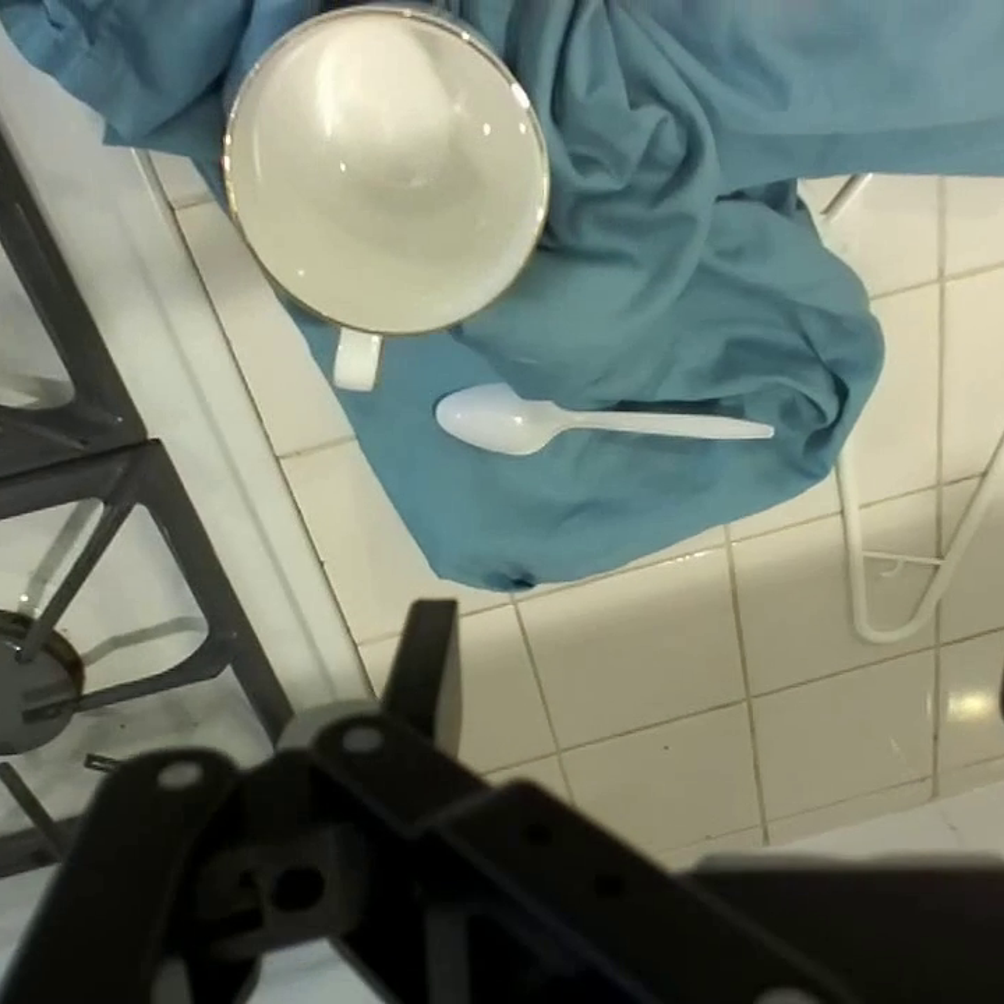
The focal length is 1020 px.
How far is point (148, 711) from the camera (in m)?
0.53
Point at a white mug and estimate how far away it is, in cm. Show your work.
Position in the image: (386, 166)
Edge pixels: (258, 261), (513, 79)
Apparent size = √((513 - 258)² + (261 - 79)²) = 313 px
Real size ≈ 9.0 cm
Depth = focal length · real size / apparent size = 1020 · 9.0 / 313 = 29.3 cm
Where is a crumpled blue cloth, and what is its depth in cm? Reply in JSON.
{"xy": [596, 515], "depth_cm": 43.5}
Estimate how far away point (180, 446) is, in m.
0.44
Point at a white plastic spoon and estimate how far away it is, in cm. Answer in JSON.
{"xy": [504, 419], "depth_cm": 42.4}
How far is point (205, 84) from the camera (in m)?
0.34
